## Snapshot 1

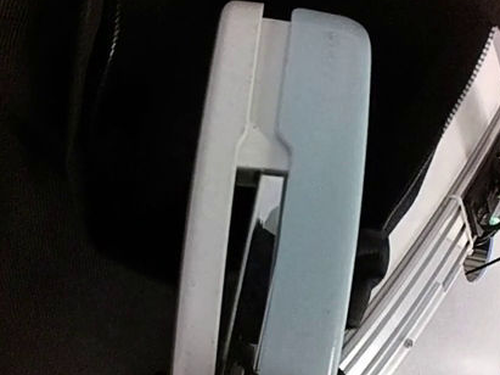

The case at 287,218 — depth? 82 mm.
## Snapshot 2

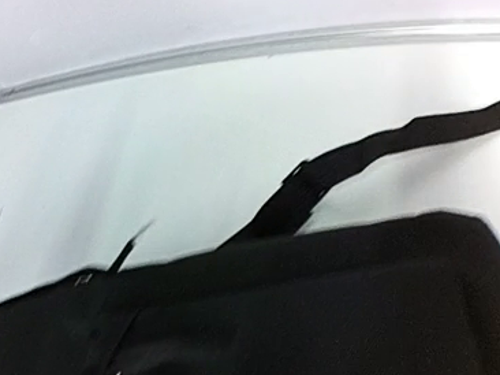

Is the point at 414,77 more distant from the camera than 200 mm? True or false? True.
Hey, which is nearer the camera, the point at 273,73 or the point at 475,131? The point at 475,131.
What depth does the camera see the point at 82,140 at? 523 mm.
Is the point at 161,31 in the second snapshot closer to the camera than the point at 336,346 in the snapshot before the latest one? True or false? False.
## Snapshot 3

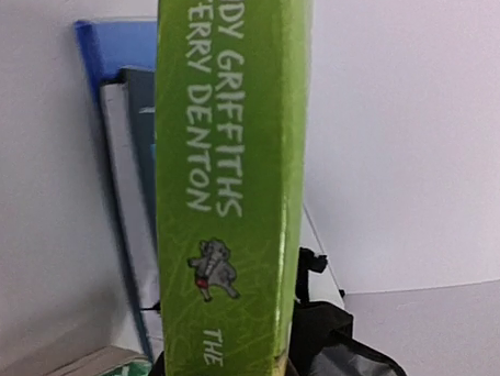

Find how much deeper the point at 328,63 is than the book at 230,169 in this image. 475 mm.
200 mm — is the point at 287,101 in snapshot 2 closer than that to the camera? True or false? False.
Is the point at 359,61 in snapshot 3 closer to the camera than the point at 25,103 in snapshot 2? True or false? True.
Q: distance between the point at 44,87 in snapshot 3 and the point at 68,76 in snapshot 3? 23 mm.
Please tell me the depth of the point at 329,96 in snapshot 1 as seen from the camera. 86 mm.
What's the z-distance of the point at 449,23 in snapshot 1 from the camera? 96 mm.
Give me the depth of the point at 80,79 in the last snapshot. 230 mm.
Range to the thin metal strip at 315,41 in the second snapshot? 467 mm.
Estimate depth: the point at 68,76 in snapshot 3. 220 mm.
